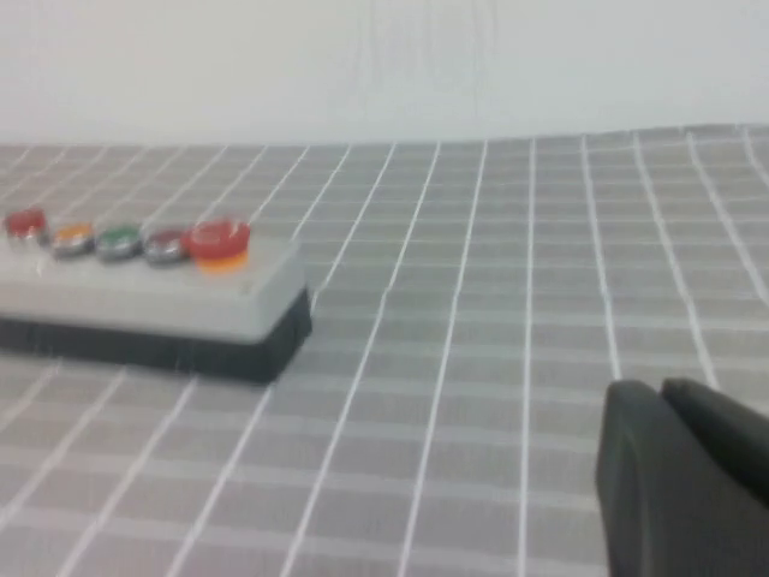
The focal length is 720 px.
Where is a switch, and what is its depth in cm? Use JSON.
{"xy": [156, 295], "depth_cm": 40.2}
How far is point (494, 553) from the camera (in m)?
0.30
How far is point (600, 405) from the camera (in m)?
0.38
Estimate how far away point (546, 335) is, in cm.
44.1
